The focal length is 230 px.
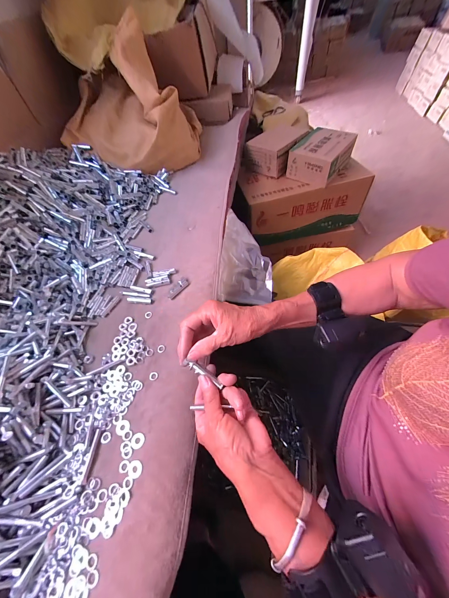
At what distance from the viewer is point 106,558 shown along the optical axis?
9.34 inches

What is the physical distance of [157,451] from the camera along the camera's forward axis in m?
0.29

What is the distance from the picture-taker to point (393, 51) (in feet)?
5.78

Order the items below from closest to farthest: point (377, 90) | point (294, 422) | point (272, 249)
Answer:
1. point (294, 422)
2. point (272, 249)
3. point (377, 90)

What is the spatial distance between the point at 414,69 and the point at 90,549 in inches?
96.78

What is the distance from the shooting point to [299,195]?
0.67m

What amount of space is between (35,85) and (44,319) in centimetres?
57.3

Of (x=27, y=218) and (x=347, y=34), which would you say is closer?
(x=27, y=218)

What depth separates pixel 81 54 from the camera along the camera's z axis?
1.760ft

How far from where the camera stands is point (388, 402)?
271mm

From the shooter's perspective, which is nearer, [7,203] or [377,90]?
[7,203]

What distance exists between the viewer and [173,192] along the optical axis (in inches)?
22.77

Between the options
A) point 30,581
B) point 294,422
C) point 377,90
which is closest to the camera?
point 30,581

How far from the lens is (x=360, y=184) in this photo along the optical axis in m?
0.68

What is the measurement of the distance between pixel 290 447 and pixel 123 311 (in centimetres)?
51.4

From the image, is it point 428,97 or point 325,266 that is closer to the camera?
point 325,266

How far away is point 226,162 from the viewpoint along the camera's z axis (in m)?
0.64

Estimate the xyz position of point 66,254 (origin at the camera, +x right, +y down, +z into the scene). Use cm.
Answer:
(-31.2, -8.8, 45.2)

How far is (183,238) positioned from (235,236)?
118mm

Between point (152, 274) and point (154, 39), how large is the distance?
576 millimetres

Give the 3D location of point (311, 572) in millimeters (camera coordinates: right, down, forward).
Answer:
(66, 207, 174)

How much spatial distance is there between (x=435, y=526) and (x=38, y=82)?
0.99 metres

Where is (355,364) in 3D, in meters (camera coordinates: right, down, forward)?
(0.364, 0.184, 0.639)
